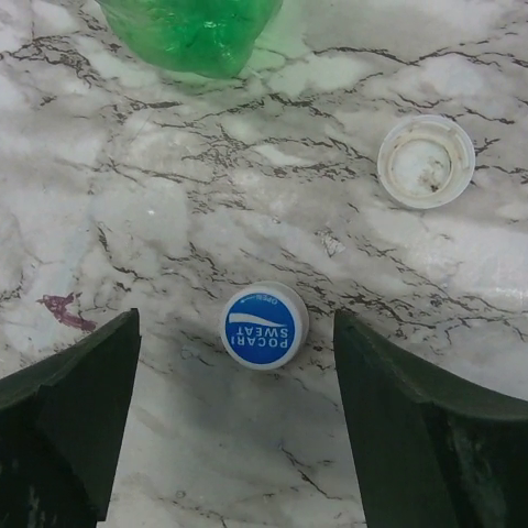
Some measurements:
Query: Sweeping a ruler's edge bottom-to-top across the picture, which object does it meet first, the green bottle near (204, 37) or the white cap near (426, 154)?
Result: the white cap
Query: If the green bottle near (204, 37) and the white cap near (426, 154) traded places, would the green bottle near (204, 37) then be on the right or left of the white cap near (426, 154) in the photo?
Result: right
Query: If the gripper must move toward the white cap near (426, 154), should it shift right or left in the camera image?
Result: right
